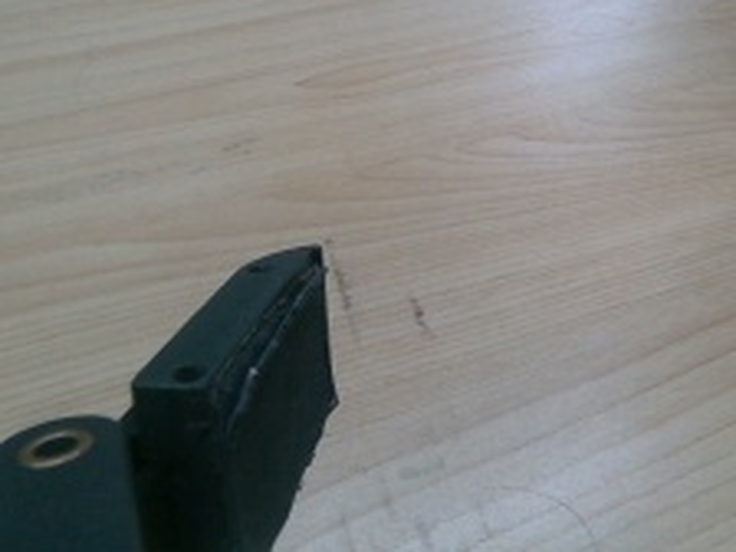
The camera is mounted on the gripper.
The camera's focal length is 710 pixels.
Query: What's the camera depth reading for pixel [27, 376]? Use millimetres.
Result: around 220 mm
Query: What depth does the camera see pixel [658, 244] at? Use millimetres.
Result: around 236 mm
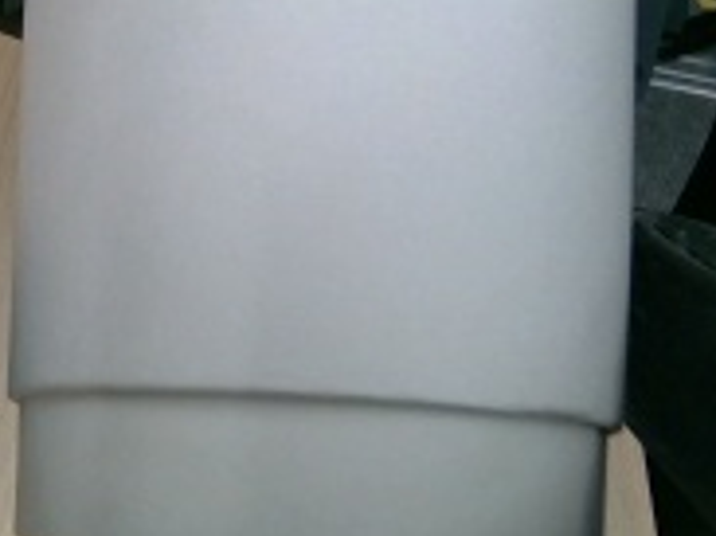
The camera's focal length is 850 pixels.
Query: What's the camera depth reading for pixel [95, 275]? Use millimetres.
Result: around 63 mm
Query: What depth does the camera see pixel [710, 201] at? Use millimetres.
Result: around 491 mm
